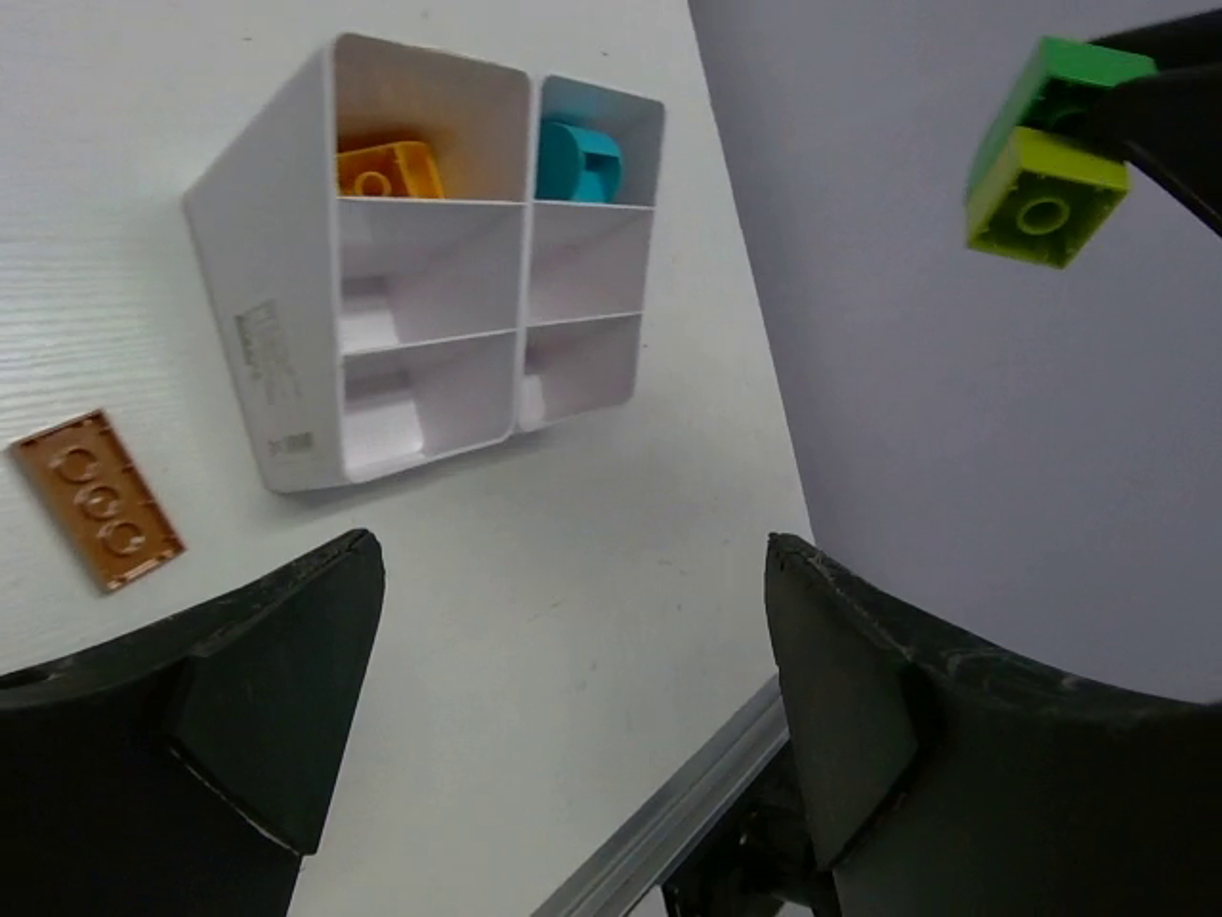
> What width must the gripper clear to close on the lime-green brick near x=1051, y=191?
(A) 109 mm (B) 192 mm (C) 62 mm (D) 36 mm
D
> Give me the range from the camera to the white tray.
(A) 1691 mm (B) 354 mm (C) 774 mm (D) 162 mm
B
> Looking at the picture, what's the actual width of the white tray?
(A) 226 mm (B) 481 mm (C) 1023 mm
A
